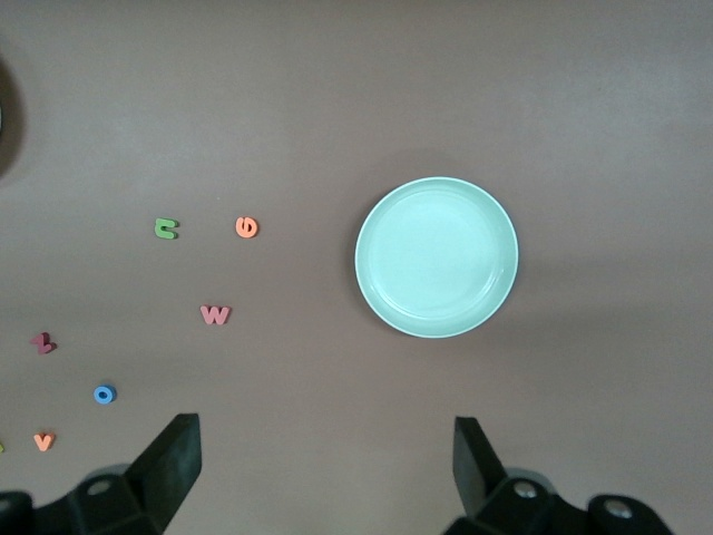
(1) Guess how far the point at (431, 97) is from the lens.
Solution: approximately 51.1 cm
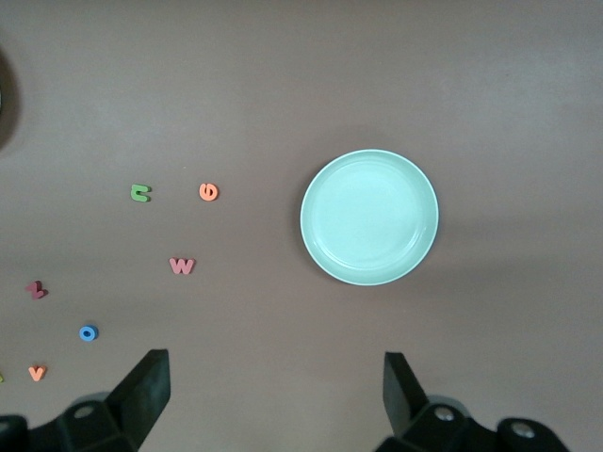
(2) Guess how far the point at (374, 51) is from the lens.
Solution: approximately 50.3 cm
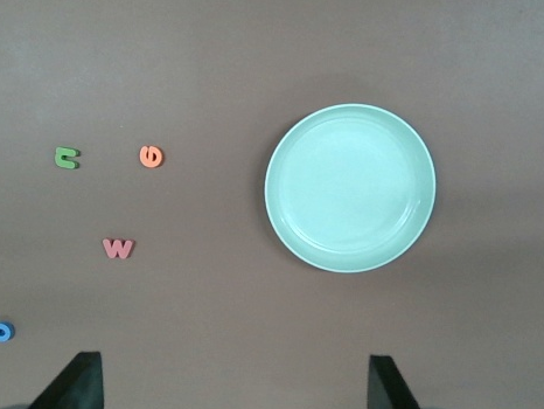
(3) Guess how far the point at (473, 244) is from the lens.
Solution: approximately 56.1 cm
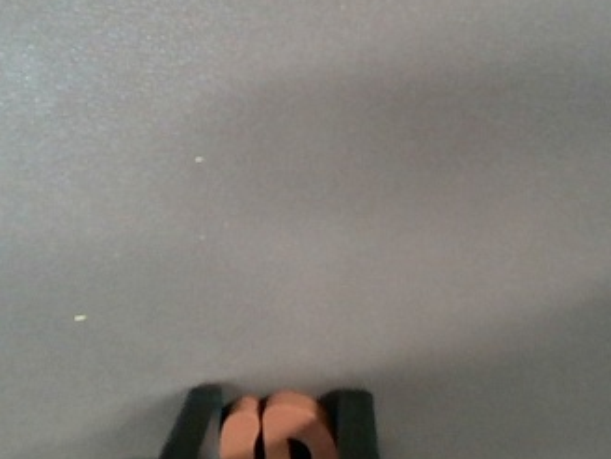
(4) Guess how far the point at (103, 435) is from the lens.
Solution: approximately 16.4 cm
